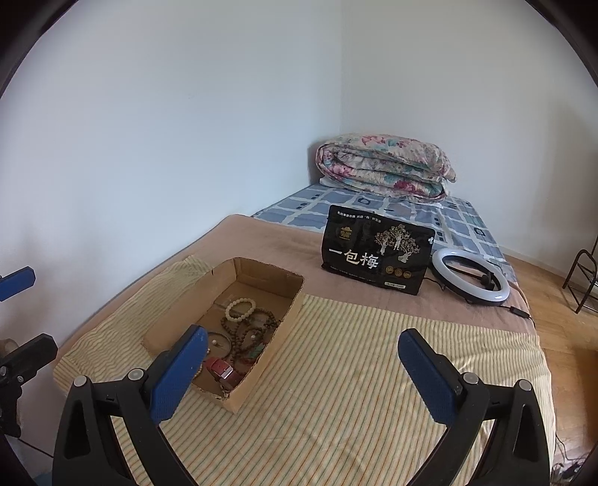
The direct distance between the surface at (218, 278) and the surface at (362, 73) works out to 162.3 centimetres.
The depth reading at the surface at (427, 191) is 100.8 centimetres.
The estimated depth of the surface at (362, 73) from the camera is 116.3 centimetres.
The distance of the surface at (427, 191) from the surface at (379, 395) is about 105.9 centimetres.
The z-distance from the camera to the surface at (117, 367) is 27.2 centimetres.
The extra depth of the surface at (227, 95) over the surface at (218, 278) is 13.6 centimetres.
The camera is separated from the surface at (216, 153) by 62.7 centimetres.
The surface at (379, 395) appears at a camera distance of 27.1 centimetres.
